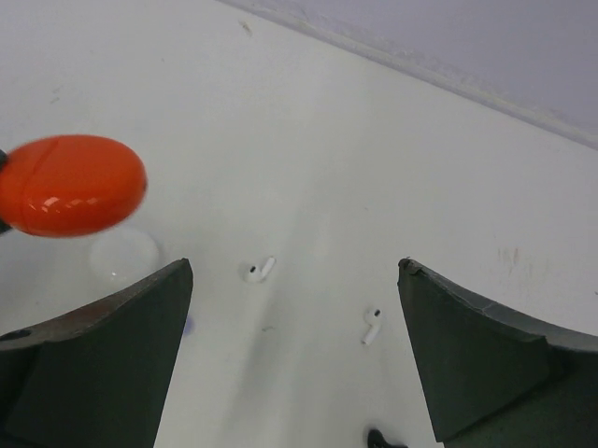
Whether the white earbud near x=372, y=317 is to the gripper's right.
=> Yes.
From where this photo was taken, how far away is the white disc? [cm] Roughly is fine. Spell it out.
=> Twenty-nine centimetres.
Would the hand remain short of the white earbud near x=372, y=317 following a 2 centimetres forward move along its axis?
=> Yes.
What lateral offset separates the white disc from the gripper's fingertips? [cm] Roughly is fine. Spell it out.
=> Left by fourteen centimetres.
